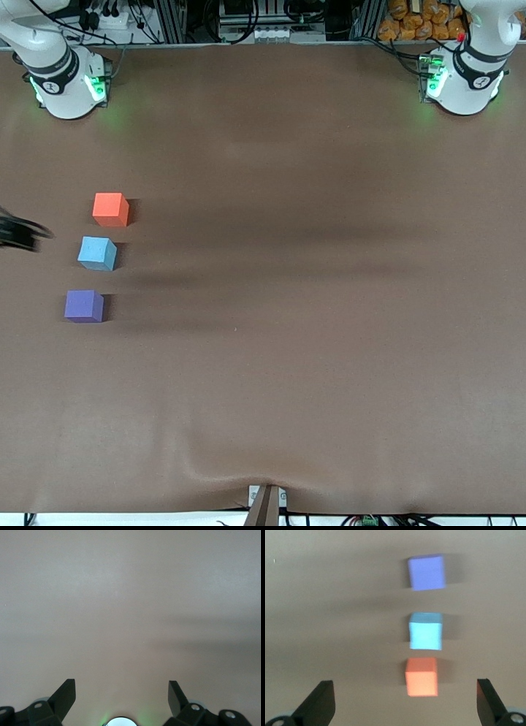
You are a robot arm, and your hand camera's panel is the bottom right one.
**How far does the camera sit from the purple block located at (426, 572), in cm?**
45.1 cm.

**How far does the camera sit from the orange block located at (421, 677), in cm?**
52.5 cm.

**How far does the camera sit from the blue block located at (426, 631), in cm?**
50.1 cm.

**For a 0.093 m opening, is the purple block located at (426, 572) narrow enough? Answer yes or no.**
Yes.

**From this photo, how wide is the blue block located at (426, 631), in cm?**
I'd say 6.8 cm.

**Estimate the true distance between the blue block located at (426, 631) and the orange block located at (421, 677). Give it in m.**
That's roughly 0.106 m.

